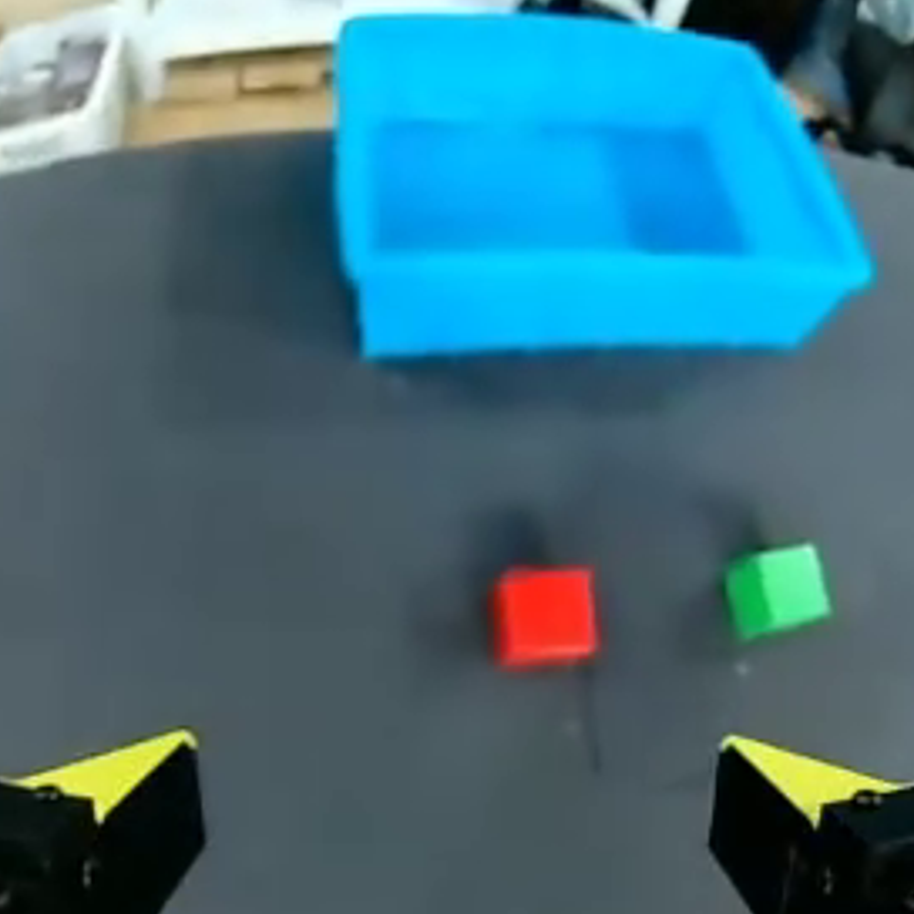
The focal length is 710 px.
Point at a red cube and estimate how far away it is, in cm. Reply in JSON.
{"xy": [542, 606], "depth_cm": 24.4}
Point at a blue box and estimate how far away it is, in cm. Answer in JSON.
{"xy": [556, 183], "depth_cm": 35.0}
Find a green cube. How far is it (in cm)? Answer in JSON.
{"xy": [774, 589], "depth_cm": 25.7}
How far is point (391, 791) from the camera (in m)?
0.24
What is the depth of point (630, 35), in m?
0.31
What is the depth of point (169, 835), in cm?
10.4
